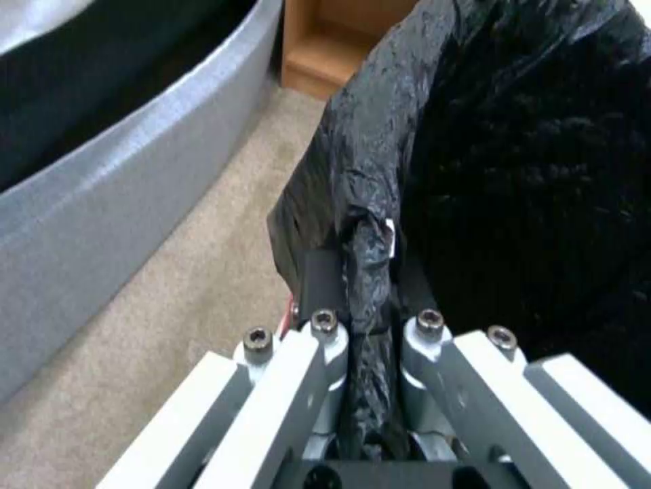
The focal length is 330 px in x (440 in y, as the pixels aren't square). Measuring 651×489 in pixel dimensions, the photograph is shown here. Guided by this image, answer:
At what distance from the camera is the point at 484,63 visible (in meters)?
0.16

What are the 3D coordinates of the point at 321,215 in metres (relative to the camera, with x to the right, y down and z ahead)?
(-0.002, -0.008, 0.133)

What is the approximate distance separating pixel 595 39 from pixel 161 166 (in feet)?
1.67

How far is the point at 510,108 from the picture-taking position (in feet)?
0.57

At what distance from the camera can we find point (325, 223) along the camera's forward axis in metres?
0.13

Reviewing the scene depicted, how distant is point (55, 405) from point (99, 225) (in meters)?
0.18

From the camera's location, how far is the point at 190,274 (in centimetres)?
55.8

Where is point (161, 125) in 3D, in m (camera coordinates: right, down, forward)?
(-0.240, -0.129, 0.477)

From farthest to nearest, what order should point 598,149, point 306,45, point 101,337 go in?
point 306,45 > point 101,337 > point 598,149

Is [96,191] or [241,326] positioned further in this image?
[241,326]

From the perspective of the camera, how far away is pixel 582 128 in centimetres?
17.3

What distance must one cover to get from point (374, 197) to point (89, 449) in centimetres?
47.5

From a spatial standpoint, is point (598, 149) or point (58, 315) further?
point (58, 315)

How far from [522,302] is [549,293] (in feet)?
0.05

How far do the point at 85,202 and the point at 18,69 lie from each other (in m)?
0.12

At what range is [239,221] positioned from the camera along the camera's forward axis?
640mm

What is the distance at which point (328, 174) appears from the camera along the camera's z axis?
12.1cm

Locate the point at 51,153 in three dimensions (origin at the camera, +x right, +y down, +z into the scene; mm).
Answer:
(-312, -76, 370)

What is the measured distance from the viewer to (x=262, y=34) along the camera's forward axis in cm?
71.0

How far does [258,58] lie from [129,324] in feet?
1.55

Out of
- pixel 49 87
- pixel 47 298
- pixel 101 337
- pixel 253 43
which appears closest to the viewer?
pixel 49 87

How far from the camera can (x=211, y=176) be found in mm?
649

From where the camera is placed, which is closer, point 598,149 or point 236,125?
point 598,149
